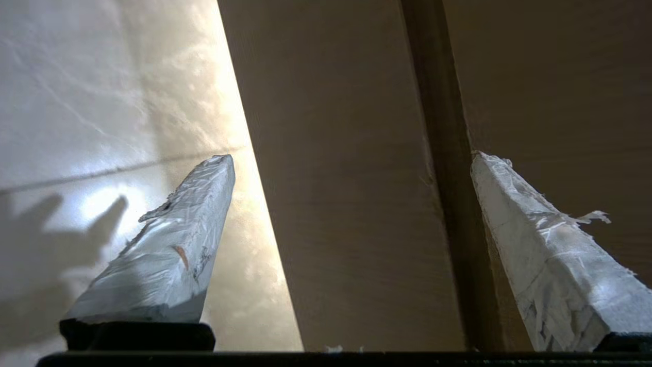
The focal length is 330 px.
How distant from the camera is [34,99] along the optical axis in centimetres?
40.3

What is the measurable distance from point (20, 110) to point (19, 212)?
0.122 meters

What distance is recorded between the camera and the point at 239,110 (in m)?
0.559

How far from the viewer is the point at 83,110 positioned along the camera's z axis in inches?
16.93

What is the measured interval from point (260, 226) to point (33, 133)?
323 mm

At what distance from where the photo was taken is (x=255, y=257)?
0.558 metres

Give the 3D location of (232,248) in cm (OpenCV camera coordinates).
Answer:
(-15.0, 10.5, 53.5)

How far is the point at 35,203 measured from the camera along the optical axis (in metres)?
0.396

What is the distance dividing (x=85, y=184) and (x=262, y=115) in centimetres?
24.6

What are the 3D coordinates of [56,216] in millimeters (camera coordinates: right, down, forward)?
(-333, 41, 408)

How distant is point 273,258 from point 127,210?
24.0cm

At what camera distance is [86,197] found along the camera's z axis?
426 millimetres

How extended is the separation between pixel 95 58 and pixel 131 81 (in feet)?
0.161

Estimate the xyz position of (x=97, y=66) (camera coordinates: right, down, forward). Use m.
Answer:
(-0.306, -0.157, 0.443)

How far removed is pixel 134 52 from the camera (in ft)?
1.541

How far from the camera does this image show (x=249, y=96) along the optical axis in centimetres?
45.3

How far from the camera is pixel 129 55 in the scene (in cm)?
46.6
